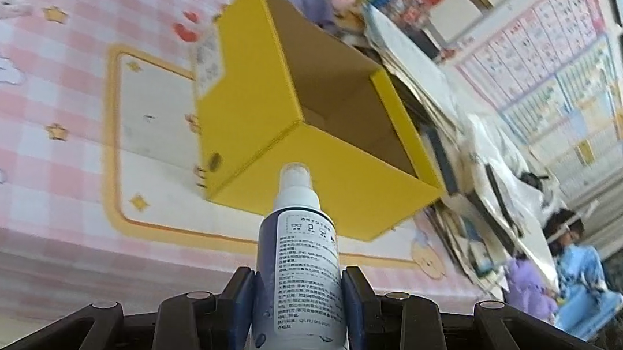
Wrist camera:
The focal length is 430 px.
For the yellow box, the width is 30cm.
The estimated depth of the small spray bottle @ column 299, row 345 from the camera is 11cm.
The direct distance between the small spray bottle @ column 299, row 345 and the yellow box @ column 283, row 93 works out to 25cm.
The yellow box is at a depth of 33cm.
